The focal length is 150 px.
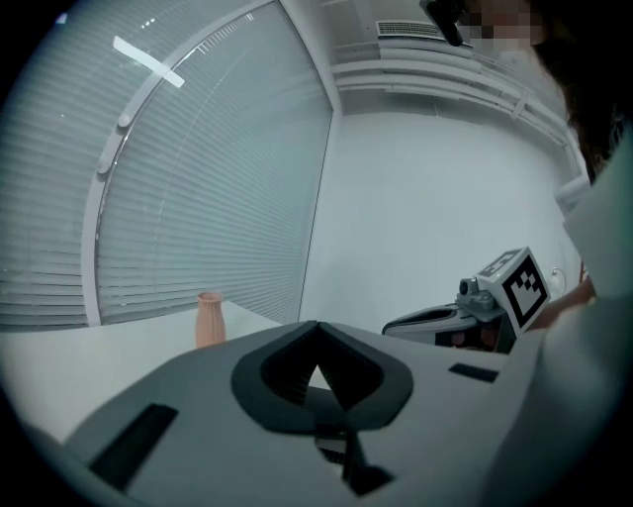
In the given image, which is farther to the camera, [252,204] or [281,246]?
[281,246]

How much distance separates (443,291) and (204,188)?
4.605 feet

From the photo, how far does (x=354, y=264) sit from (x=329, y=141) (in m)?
1.100

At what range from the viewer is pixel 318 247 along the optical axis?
114.1 centimetres

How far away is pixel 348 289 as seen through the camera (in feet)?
3.421

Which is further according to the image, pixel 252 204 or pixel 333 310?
pixel 333 310

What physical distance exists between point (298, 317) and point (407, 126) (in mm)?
2073

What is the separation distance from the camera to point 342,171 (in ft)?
3.889

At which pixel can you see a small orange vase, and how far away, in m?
(210,319), 0.202 m

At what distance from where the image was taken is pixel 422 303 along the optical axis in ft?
2.909

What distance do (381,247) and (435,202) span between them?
1.893 ft

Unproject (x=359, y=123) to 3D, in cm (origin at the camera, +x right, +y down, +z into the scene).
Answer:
(44.2, -134.5, 123.5)

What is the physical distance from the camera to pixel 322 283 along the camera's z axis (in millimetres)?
1100

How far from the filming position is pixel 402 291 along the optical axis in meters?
0.940

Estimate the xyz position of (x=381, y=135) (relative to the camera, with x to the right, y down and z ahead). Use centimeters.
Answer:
(61.5, -112.4, 114.7)

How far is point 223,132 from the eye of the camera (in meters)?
0.365

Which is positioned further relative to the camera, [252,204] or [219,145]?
[252,204]

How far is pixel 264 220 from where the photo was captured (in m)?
0.655
